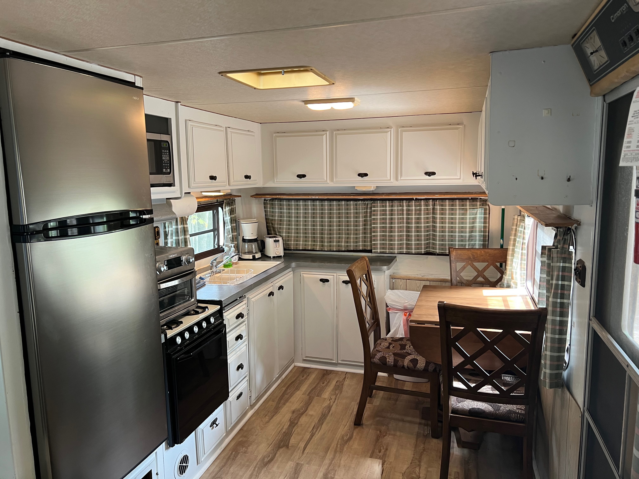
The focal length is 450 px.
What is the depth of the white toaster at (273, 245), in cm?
423.4
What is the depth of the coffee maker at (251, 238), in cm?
421.9
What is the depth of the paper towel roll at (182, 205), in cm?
284.0
